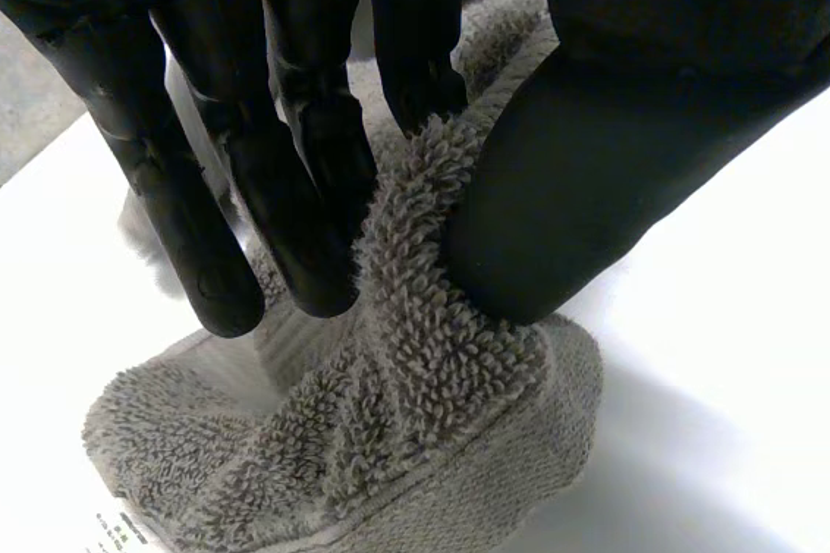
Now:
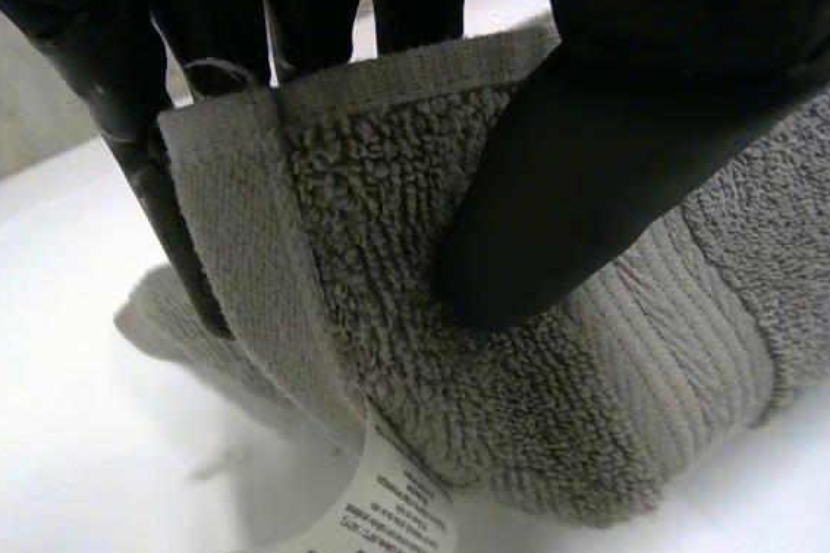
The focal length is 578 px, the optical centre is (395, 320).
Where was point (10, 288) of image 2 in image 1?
out of view
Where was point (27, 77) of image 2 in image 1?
out of view
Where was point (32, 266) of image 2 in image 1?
out of view
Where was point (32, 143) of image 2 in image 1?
out of view
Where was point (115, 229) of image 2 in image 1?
out of view
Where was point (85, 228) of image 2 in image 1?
out of view
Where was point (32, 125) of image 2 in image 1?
out of view
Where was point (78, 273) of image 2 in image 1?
out of view
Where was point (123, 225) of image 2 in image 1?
out of view
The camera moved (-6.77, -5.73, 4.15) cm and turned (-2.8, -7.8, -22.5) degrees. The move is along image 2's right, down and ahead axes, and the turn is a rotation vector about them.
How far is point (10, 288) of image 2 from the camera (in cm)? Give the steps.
In image 1: out of view, so can't triangulate
Depth ≈ 44.8 cm
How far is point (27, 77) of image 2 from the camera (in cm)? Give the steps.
In image 1: out of view, so can't triangulate
Depth ≈ 60.9 cm
